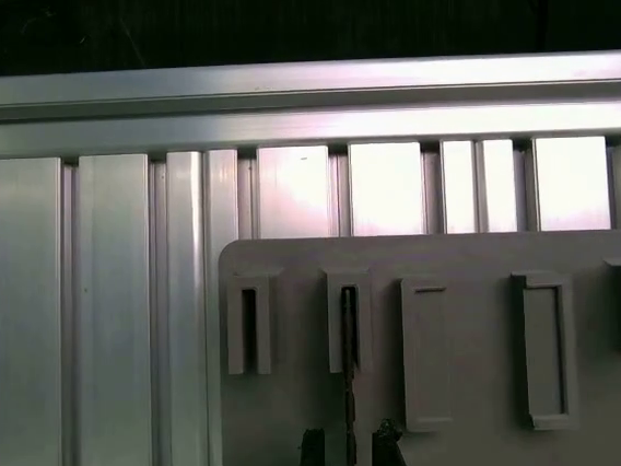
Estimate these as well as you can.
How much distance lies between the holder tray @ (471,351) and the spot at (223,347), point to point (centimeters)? Around 10.2 centimeters.
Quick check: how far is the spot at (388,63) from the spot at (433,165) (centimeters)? Around 4.8 centimeters.
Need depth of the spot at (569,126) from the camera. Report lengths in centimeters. Around 18.7 centimeters.
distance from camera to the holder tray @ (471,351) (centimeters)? Around 17.6 centimeters.
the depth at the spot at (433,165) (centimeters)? Around 18.9 centimeters.
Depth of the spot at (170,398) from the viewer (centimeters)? Around 18.0 centimeters.
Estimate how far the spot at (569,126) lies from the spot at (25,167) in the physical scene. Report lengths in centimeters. Around 23.6 centimeters.
